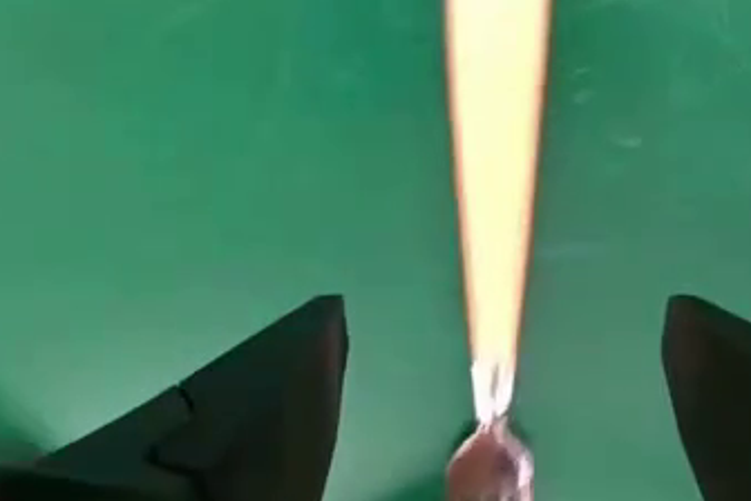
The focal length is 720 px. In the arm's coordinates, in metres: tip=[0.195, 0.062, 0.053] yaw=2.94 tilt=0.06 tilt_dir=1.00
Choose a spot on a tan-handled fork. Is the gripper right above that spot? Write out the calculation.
Tan-handled fork: pixel (499, 92)
Spot straight below the gripper: (488, 185)
Gap right in the picture: about 0.002 m
Gap up in the picture: about 0.021 m
Picture right, in the arm's axes = (cos(yaw), sin(yaw)) = (cos(2.94), sin(2.94)) = (-0.980, 0.200)
Picture up, in the arm's axes = (-sin(yaw), cos(yaw)) = (-0.200, -0.980)
Move = gap right * picture right + gap up * picture up = 0.002 * (-0.980, 0.200) + 0.021 * (-0.200, -0.980) = (-0.006, -0.020) m
Target = tip + move = (0.195, 0.062) + (-0.006, -0.020) = (0.189, 0.042) m
Length of the move = sqrt((-0.006)^2 + (-0.020)^2) = 0.021 m
Lined up (within 0.02 m)? 0.021 >= 0.02, so no
